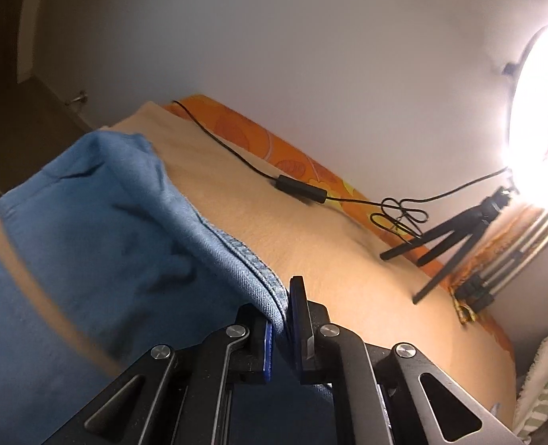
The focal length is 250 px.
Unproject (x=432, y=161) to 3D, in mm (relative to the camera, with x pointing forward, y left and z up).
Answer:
(311, -241, 93)

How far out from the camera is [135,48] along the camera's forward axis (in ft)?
1.252

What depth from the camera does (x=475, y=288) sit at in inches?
12.97

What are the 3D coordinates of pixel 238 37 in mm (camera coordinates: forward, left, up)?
(313, 61, 298)

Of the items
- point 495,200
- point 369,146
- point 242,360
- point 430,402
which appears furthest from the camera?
point 369,146

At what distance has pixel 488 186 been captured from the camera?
27.9 cm

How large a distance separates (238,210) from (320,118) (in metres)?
0.203

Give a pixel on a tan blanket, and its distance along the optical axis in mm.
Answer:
(326, 242), 296 mm

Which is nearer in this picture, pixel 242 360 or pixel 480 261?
pixel 242 360

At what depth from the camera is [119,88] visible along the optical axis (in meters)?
0.469

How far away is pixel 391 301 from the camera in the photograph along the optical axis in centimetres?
28.7

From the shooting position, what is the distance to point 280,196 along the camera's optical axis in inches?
12.11

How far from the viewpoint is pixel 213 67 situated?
0.361 metres

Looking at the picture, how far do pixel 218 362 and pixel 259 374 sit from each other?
0.52 inches

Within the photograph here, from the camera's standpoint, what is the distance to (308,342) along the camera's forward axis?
79 mm

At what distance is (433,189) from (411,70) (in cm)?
19.0

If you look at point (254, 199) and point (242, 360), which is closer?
point (242, 360)

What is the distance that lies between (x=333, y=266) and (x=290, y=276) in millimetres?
63
